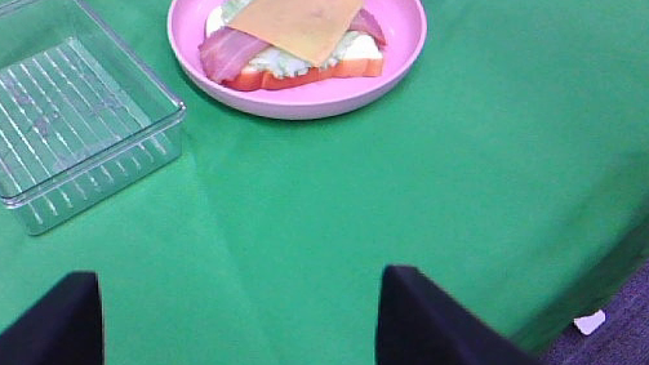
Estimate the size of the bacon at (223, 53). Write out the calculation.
True size ≈ 4.4 cm
Edges: (205, 71), (246, 34)
Apparent size = sqrt((246 - 205)^2 + (71 - 34)^2) = 55 px
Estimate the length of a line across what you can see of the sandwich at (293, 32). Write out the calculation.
True size ≈ 14.5 cm
Edges: (201, 45), (376, 21)
Apparent size = sqrt((376 - 201)^2 + (45 - 21)^2) = 177 px
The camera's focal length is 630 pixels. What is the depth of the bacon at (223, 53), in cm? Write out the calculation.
Depth = focal length * true size / apparent size = 630 * 4.4 / 55 = 50.4 cm
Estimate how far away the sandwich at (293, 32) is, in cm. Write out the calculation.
Depth = focal length * true size / apparent size = 630 * 14.5 / 177 = 51.6 cm
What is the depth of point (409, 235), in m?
0.422
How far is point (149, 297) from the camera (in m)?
0.397
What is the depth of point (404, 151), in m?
0.468
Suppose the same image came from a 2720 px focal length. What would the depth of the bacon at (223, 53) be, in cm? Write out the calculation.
Depth = focal length * true size / apparent size = 2720 * 4.4 / 55 = 217.6 cm
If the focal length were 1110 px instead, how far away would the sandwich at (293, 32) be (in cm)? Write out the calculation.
Depth = focal length * true size / apparent size = 1110 * 14.5 / 177 = 90.9 cm
